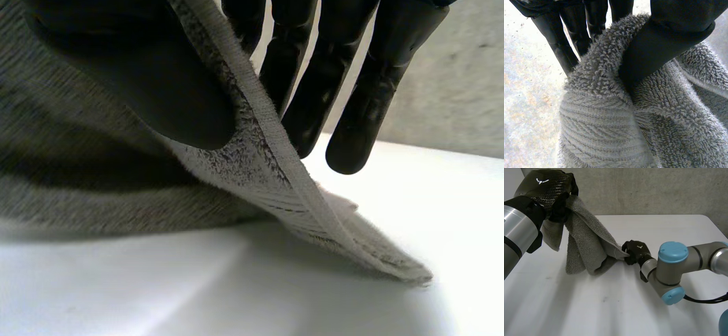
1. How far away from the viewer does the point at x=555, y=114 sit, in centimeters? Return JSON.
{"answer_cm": 65.4}
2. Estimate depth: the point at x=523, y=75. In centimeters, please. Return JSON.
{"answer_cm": 62.4}
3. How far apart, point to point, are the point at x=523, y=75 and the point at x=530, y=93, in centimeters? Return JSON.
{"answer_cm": 8.7}
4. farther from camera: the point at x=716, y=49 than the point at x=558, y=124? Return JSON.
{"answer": true}
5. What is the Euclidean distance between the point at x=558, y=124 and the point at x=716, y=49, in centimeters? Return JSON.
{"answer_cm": 119.4}
